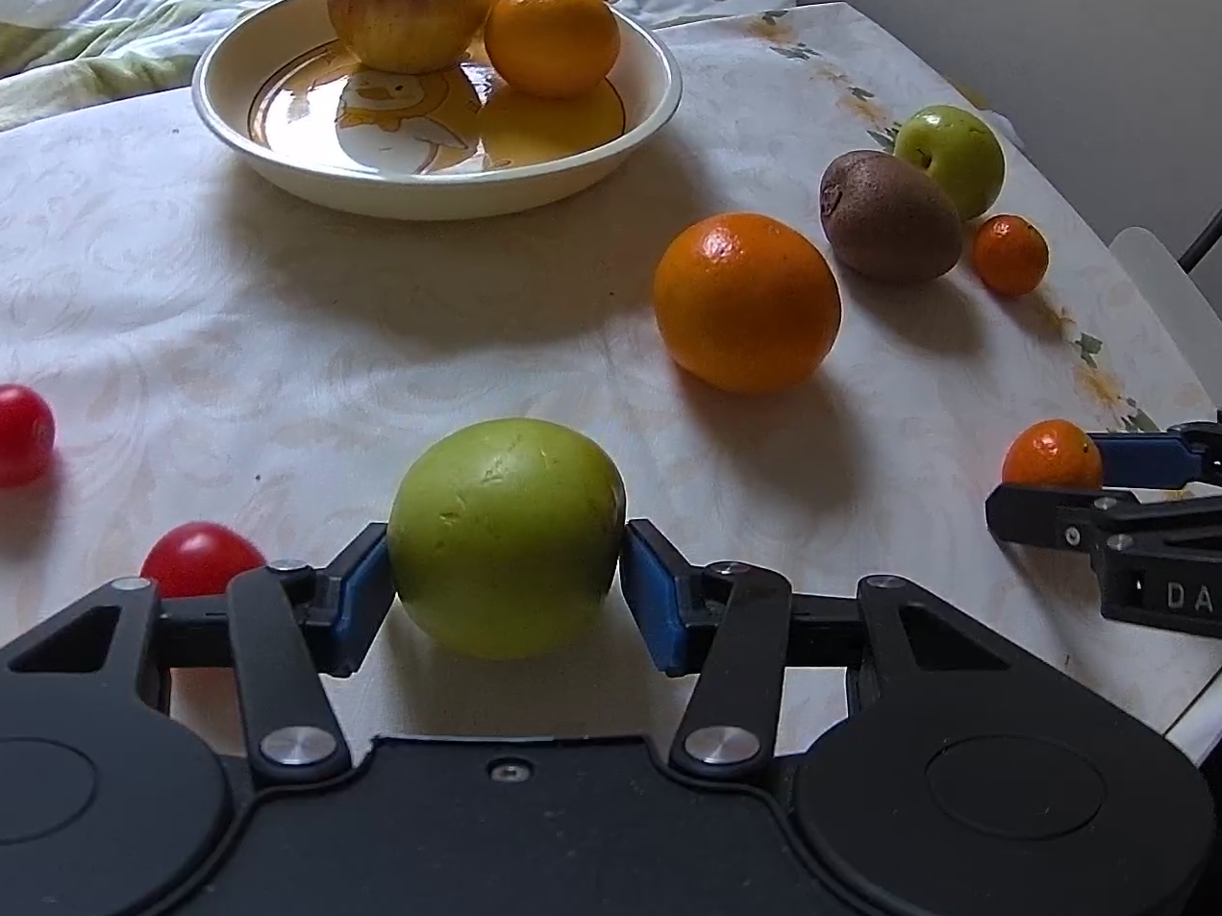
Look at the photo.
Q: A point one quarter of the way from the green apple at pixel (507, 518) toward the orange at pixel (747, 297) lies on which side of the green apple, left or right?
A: right
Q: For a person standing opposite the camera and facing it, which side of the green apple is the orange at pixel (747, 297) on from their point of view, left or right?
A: left
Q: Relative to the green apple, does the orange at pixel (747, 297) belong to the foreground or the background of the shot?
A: the background
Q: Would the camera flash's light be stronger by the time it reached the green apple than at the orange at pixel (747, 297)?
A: yes
